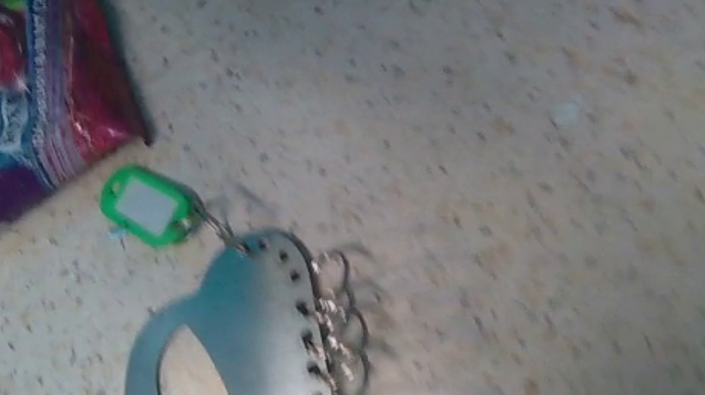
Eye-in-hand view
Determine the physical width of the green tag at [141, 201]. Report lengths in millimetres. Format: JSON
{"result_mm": 24}
